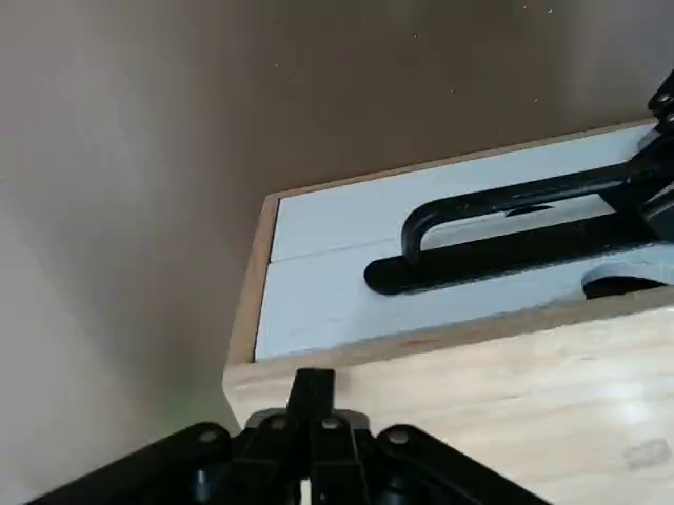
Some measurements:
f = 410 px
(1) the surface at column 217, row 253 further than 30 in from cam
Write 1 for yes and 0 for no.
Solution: 0
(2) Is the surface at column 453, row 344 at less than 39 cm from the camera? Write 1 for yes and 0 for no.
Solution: 1
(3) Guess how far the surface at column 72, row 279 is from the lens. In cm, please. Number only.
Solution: 36.6
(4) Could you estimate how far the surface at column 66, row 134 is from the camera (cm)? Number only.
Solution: 30.2
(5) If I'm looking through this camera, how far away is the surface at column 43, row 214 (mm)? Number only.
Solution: 333
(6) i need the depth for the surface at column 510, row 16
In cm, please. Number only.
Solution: 28.1
